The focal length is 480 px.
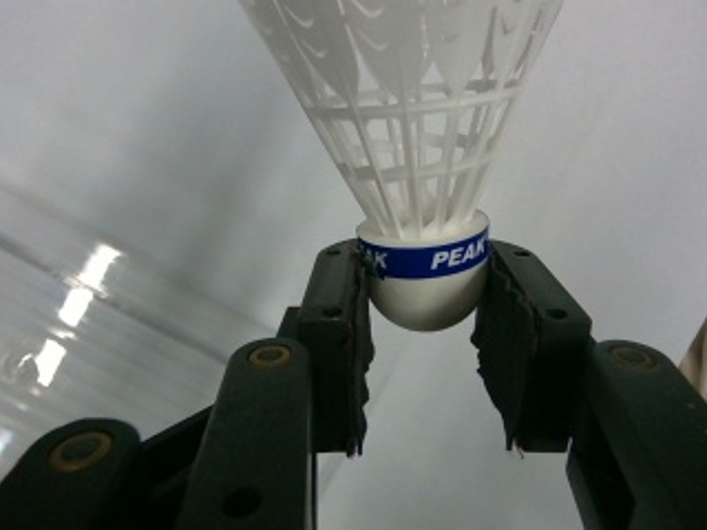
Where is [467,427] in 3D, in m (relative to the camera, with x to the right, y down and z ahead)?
(0.063, 0.089, 0.261)

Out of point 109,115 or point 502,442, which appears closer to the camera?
point 109,115

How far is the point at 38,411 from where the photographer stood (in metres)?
0.248

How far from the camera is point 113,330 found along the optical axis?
0.246m

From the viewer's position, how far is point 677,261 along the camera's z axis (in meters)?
0.258

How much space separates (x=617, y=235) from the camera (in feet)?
0.836

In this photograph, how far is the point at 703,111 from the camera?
25.1 cm

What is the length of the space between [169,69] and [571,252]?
226 millimetres

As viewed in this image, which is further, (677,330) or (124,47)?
(677,330)

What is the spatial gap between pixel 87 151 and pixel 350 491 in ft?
0.723

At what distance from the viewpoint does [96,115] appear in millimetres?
237

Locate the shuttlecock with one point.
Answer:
[412, 133]

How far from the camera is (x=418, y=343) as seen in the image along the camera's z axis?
25.5cm

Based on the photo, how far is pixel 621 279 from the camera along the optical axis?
25.7 centimetres

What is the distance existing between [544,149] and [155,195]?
0.201m

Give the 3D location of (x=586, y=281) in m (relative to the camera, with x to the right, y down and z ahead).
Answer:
(0.128, 0.009, 0.256)

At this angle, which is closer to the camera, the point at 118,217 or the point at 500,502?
the point at 118,217

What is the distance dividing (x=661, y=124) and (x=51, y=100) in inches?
12.25
